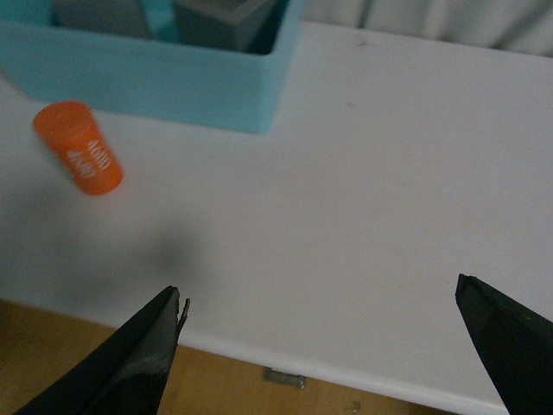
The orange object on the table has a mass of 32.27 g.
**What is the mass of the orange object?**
32.27 g

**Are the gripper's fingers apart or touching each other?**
Wide apart

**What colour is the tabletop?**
The tabletop is white.

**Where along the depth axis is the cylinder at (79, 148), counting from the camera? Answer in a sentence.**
The distance from the camera to the cylinder at (79, 148) is 11.3 inches.

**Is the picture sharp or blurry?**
The picture is rather soft and blurry.

